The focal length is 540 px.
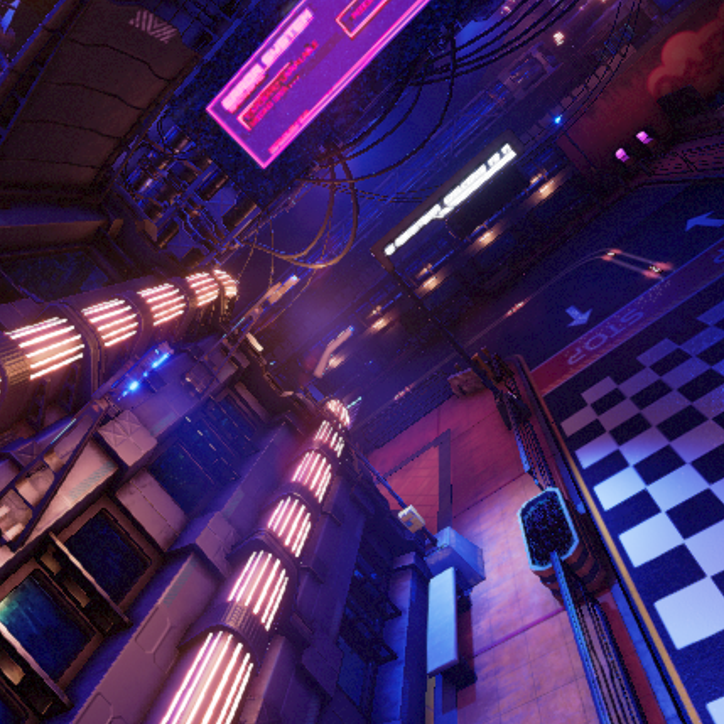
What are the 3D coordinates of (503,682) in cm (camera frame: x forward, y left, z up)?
(992, -235, -543)

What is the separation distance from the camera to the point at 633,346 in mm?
17038

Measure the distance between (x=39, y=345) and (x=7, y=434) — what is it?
1.25 m

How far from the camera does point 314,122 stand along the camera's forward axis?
16.7 meters

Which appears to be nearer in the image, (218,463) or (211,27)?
(218,463)

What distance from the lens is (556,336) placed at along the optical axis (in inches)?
879

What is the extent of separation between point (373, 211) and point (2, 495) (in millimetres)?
34905

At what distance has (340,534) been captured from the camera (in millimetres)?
11946

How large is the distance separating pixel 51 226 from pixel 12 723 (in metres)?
8.45

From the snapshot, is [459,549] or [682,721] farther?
[459,549]

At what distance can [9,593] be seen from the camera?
20.9 ft

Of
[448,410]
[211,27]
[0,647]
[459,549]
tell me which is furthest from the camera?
[448,410]

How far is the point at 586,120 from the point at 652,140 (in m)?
4.15

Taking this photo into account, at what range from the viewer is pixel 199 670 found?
20.6 ft

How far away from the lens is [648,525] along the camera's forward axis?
10848 mm

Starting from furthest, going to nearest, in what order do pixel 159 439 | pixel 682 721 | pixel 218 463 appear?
pixel 218 463
pixel 159 439
pixel 682 721

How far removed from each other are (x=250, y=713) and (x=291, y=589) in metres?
1.63

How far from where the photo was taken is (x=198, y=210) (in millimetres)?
18420

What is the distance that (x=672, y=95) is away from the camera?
106ft

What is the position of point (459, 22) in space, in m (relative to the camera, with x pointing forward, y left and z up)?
(15.67, -2.86, 10.13)

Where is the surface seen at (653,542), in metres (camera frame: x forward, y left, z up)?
(10.44, -5.15, -3.17)

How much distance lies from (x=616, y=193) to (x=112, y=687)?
37.2 metres

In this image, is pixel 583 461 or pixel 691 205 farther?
pixel 691 205
